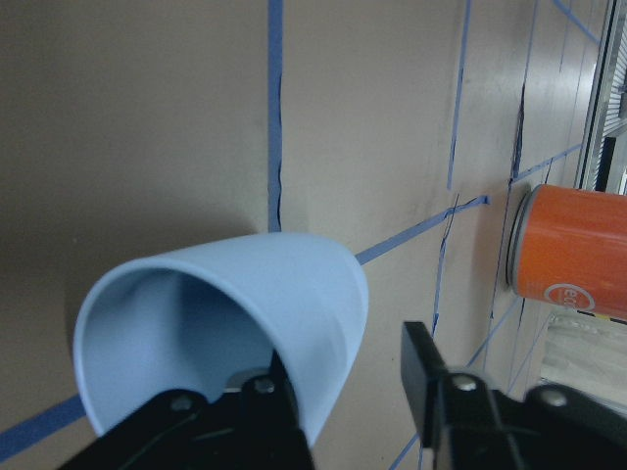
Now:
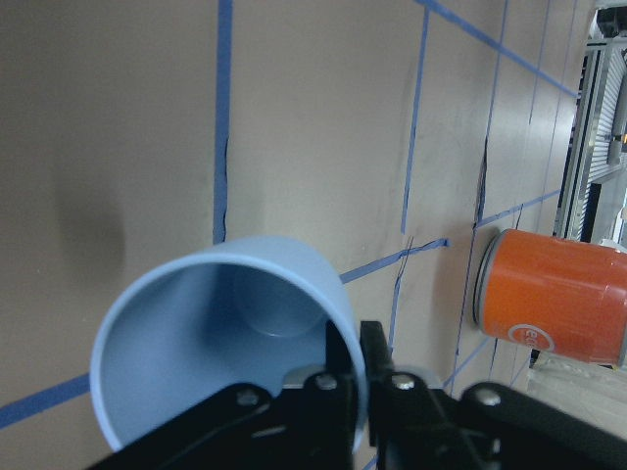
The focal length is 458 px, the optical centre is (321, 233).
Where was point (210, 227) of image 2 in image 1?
[265, 183]
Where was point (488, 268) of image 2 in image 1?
[523, 226]
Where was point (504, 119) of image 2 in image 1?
[539, 65]
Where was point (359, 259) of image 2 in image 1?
[409, 219]
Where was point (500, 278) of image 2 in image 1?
[536, 236]
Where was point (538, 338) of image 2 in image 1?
[577, 297]
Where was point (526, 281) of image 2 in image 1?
[565, 238]
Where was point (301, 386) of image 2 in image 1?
on the gripper
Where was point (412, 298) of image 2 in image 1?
[455, 260]
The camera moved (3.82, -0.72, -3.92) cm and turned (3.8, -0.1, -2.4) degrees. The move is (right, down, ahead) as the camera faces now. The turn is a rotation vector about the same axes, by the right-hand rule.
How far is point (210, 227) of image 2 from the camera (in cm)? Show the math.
Same point in image 1: (265, 183)
Lens distortion: small
With the camera's turn undone = (265, 183) rotated by (-3.8, 0.1, 2.4) degrees = (268, 211)
Parallax in x = 268 − 210 = 58 px
Pixels from centre = 268 − 321 = -53 px
Depth = (focal length × move right − pixels from centre × move ahead) ÷ parallax = (458 × 3.82 − (-53) × (-3.92)) ÷ 58 = (1749.56 − 207.76) ÷ 58 = 1541.8 ÷ 58 = 26.6 cm
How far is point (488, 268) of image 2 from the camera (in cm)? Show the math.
Same point in image 1: (523, 226)
Lens distortion: small
With the camera's turn undone = (523, 226) rotated by (-3.8, 0.1, 2.4) degrees = (524, 265)
Parallax in x = 524 − 488 = 36 px
Pixels from centre = 524 − 321 = 203 px
Depth = (focal length × move right − pixels from centre × move ahead) ÷ parallax = (458 × 3.82 − 203 × (-3.92)) ÷ 36 = (1749.56 − (-795.76)) ÷ 36 = 2545.32 ÷ 36 = 70.7 cm
